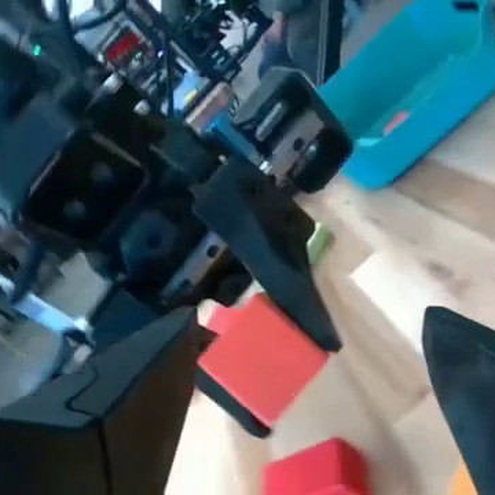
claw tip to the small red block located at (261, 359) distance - 3.7 centimeters
